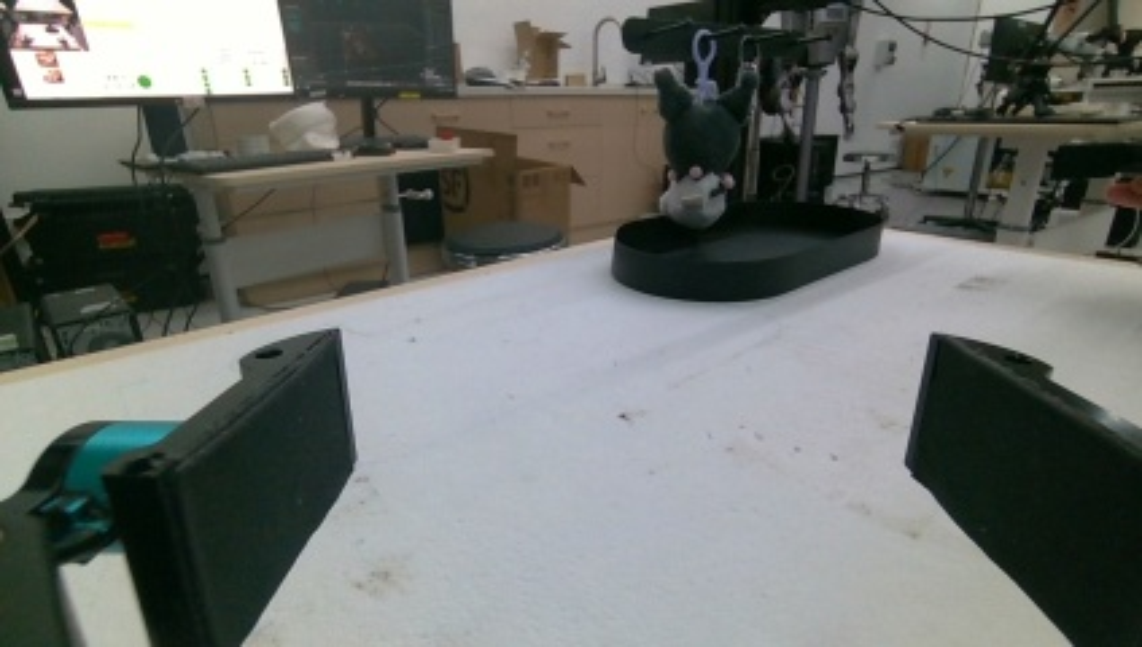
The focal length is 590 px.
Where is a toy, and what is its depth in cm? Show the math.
Pixel: (704, 117)
Edge pixels: (707, 87), (707, 225)
Size in the image = 225 − 87 = 138 px
True size ≈ 11.4 cm
Distance = focal length × true size ÷ size in the image = 590 × 11.4 ÷ 138 = 48.7 cm
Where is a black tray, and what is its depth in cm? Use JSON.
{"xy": [712, 268], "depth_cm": 40.7}
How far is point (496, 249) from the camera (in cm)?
140.2
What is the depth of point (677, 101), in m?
0.478
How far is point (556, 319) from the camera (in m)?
0.387
